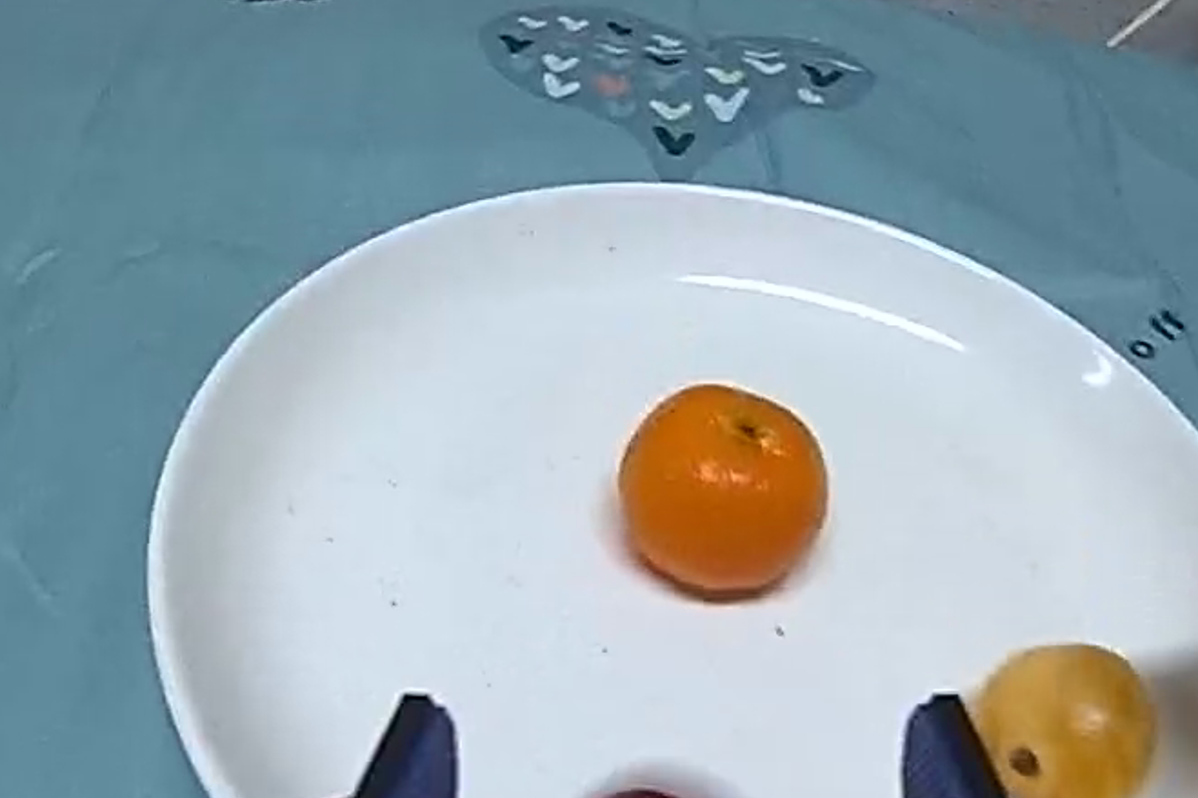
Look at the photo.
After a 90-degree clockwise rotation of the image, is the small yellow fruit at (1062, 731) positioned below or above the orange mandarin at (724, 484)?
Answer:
Below.
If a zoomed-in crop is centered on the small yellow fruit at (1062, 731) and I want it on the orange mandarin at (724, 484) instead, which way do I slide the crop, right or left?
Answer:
Left.
